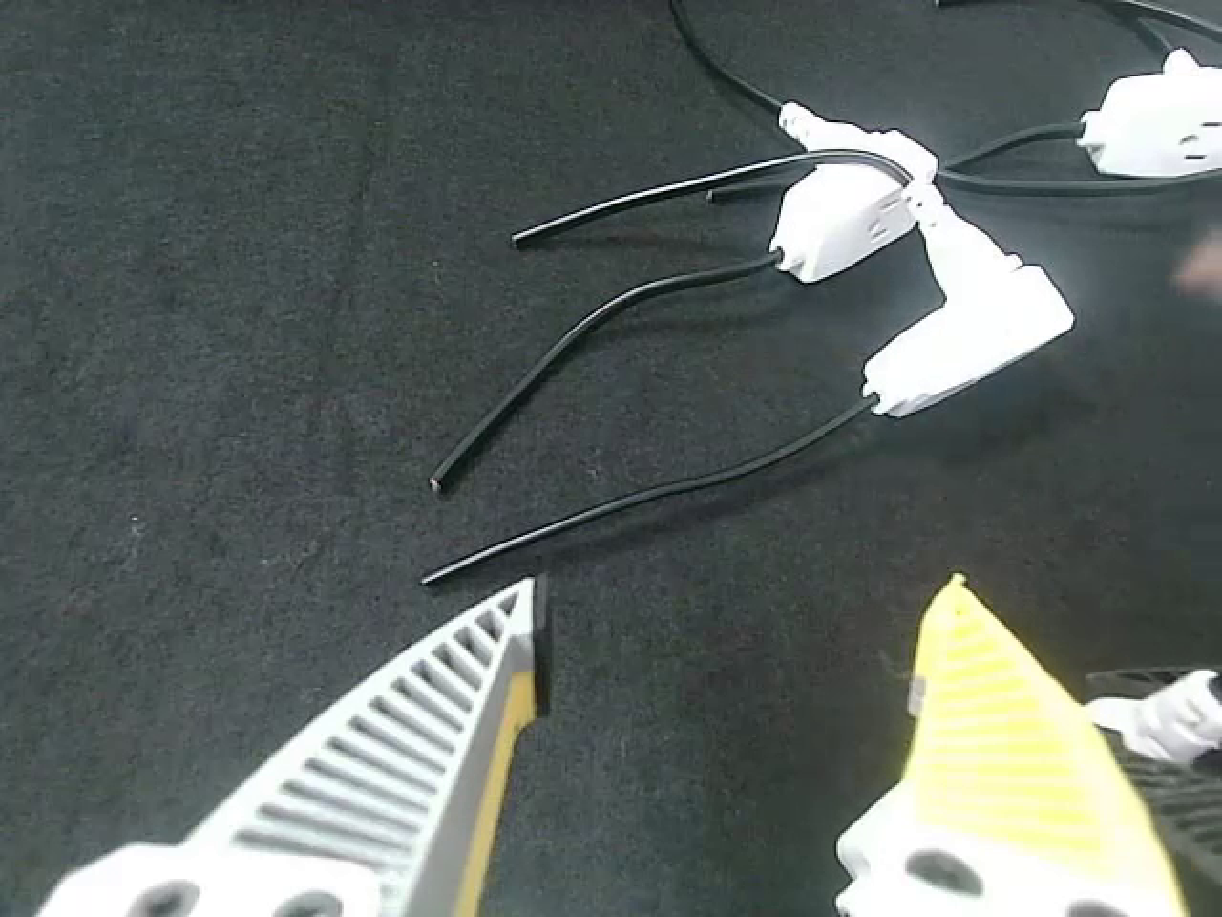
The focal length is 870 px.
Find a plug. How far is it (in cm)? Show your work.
Location: (1156, 125)
Opposite edges: (1149, 75), (1149, 176)
Size in the image = 176 - 75 = 101 px
Actual size ≈ 3.2 cm
Distance from the camera = focal length * actual size / size in the image = 870 * 3.2 / 101 = 27.6 cm
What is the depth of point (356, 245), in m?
0.274
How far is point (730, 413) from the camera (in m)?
0.245
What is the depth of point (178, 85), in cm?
31.1
